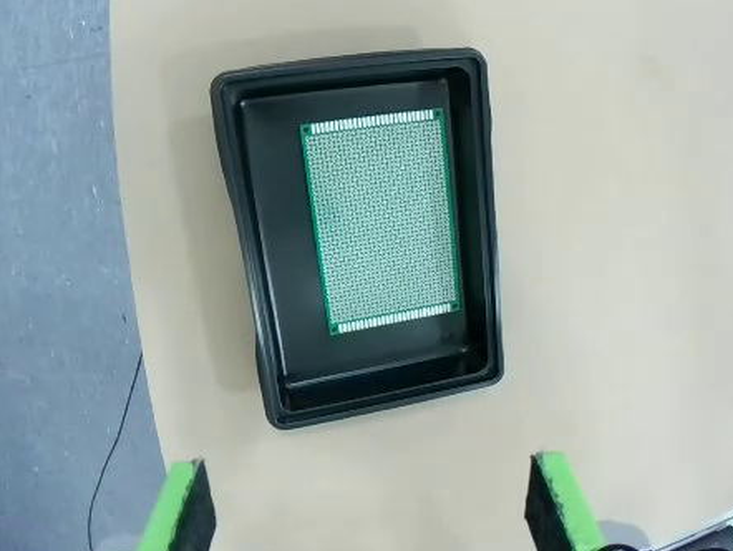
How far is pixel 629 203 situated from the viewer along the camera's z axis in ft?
1.214

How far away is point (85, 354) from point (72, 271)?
18.3 cm

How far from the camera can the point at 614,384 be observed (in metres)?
0.404

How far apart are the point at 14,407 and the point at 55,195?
1.625 ft

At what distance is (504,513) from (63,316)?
1040 mm

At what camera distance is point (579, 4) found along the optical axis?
0.328 m

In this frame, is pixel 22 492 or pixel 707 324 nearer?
pixel 707 324

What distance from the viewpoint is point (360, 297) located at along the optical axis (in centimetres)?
33.8

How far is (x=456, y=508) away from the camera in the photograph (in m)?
0.398

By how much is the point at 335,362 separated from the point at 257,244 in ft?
0.285

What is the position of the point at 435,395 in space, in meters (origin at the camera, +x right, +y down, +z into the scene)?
(0.040, 0.069, 0.339)

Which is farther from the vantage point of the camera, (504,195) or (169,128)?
(504,195)

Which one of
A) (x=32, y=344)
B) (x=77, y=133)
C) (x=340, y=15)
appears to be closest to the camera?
(x=340, y=15)

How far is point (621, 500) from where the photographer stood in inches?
17.33

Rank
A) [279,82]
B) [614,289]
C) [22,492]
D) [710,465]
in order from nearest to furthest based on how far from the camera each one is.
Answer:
[279,82], [614,289], [710,465], [22,492]

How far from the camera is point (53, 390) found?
117.5 cm

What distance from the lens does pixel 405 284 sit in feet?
1.124

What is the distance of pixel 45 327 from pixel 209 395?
0.994 m

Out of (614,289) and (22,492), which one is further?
(22,492)

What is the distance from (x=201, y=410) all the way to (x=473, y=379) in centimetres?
16.0

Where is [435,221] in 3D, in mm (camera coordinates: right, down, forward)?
(39, -31, 337)

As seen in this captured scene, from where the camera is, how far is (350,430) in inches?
14.26

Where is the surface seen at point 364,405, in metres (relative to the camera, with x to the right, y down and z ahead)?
(-0.001, 0.073, 0.331)
